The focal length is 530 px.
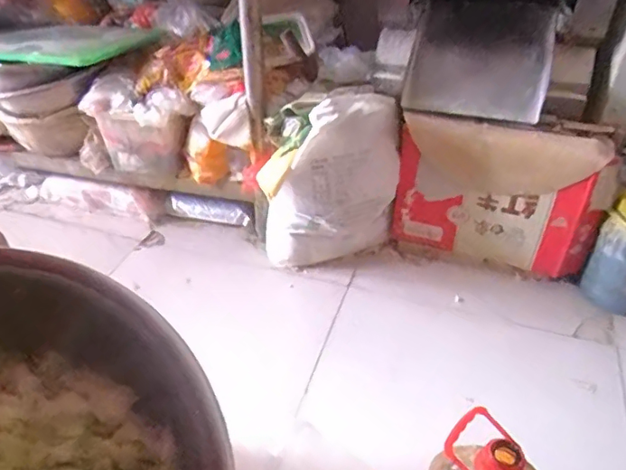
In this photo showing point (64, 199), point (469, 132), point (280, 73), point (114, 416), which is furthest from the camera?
point (64, 199)

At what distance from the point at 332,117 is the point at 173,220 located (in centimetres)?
69.7

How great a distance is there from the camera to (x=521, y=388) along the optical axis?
3.785ft

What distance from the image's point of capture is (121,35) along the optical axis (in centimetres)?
171.2

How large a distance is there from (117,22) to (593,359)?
65.33 inches

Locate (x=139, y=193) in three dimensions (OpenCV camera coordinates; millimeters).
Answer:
(-537, -127, 1630)

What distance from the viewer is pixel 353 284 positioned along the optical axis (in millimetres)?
1413

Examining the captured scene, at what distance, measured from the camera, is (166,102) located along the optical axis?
52.70 inches

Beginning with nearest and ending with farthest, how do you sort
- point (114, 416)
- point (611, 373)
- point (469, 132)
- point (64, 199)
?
point (114, 416)
point (611, 373)
point (469, 132)
point (64, 199)

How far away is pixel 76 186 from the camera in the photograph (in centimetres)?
168.9

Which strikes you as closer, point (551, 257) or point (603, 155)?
point (603, 155)

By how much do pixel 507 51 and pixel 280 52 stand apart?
0.603 meters

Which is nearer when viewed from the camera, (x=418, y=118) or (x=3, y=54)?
(x=418, y=118)

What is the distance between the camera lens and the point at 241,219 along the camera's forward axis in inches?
61.36

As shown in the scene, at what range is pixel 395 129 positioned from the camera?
131.1 centimetres

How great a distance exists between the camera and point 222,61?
4.571 feet

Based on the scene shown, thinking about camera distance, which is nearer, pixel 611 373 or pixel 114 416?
pixel 114 416

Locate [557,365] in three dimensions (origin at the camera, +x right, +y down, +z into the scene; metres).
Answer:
(0.529, 0.282, 1.174)

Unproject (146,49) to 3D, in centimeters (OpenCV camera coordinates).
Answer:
(-52.5, -58.5, 166.4)

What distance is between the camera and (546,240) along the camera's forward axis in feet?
4.232

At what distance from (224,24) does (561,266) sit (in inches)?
44.29

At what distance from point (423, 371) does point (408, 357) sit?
0.052 metres

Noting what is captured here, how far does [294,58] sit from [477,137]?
1.663ft
